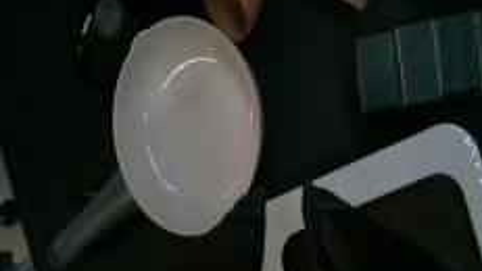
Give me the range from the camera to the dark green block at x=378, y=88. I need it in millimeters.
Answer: about 200 mm
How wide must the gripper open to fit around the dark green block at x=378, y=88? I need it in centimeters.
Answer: about 2.3 cm
